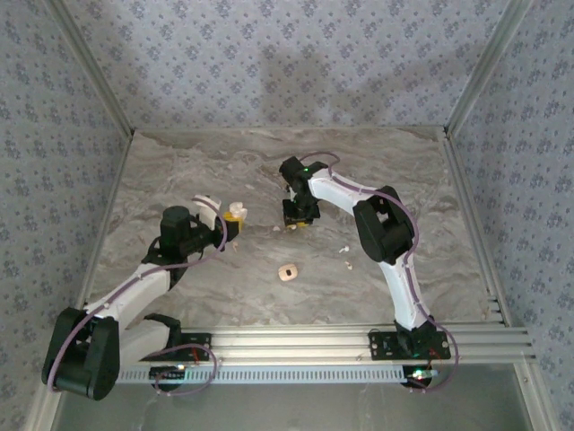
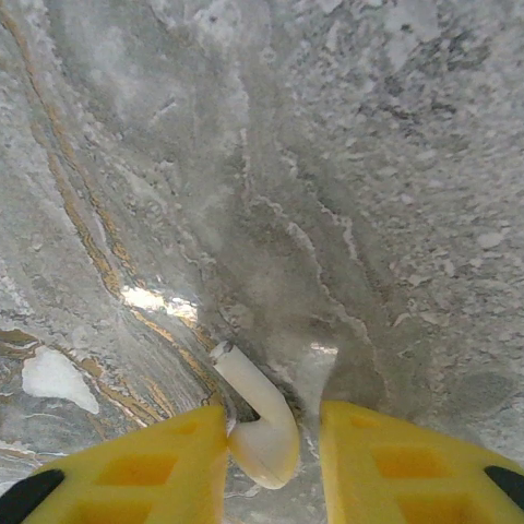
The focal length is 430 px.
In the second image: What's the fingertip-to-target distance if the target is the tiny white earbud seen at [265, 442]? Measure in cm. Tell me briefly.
Distance is 0.5 cm.

